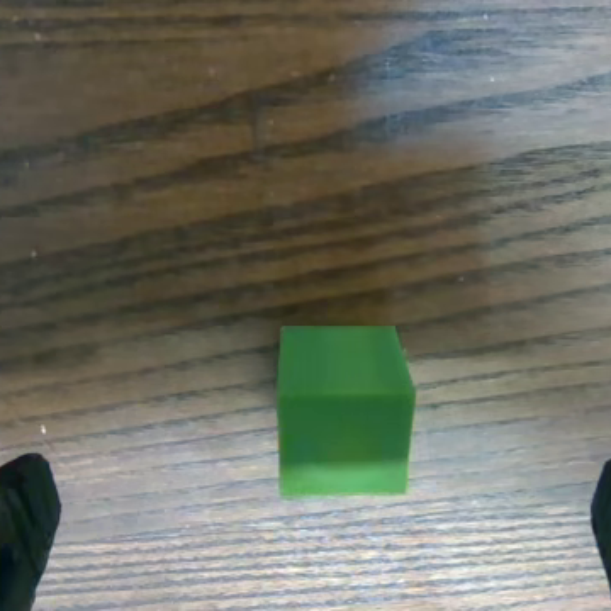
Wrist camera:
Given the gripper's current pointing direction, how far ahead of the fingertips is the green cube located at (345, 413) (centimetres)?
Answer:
1.0 centimetres
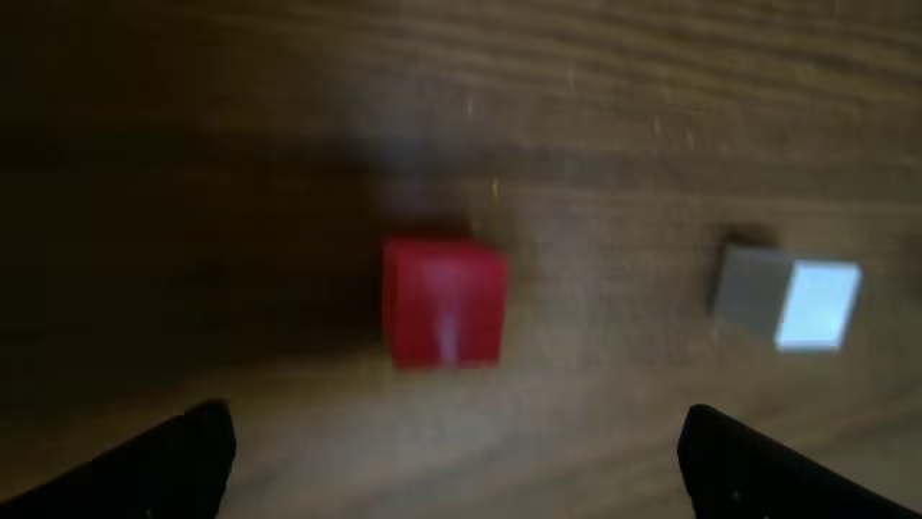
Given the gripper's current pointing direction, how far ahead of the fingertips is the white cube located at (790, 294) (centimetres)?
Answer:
5.2 centimetres
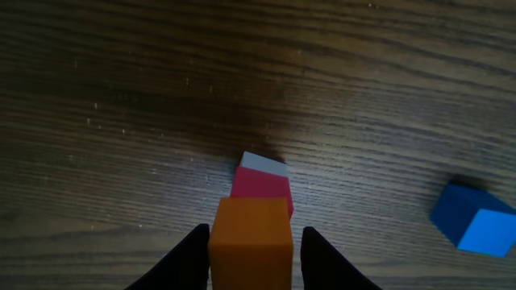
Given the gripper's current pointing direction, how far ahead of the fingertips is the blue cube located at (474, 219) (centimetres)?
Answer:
3.8 centimetres
